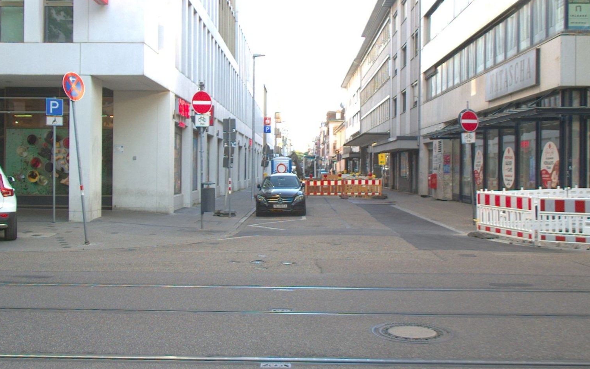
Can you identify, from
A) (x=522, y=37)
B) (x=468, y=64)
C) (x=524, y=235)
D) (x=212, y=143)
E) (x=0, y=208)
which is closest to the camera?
(x=0, y=208)

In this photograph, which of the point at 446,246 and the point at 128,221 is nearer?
the point at 446,246

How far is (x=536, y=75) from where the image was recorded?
18.7 m

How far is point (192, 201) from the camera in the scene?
2638 cm

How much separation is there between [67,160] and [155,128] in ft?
10.3

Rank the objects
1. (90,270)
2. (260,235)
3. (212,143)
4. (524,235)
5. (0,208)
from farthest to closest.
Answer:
(212,143)
(260,235)
(524,235)
(0,208)
(90,270)

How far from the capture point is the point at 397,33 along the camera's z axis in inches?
1812

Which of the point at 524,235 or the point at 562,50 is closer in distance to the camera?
the point at 524,235

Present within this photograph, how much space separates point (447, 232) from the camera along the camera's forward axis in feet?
54.7

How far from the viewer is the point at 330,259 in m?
11.3

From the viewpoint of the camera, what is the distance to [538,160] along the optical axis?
19.9m

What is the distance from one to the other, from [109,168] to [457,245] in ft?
39.5

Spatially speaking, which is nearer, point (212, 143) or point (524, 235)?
point (524, 235)

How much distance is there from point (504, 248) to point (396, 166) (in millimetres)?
33765

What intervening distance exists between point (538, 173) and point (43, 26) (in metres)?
15.3

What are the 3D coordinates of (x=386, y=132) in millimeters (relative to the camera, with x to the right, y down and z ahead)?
(7164, -3861, 49494)

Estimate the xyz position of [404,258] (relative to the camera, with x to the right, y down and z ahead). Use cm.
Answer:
(196, 127, 1143)

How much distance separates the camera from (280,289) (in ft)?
27.2

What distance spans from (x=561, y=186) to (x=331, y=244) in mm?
6306

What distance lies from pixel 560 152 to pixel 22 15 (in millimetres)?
15795

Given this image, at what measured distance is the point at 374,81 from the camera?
5993 cm

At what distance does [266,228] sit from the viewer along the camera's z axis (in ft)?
58.1

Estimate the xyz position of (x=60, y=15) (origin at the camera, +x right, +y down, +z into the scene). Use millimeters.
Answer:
(-6604, -4532, 17581)
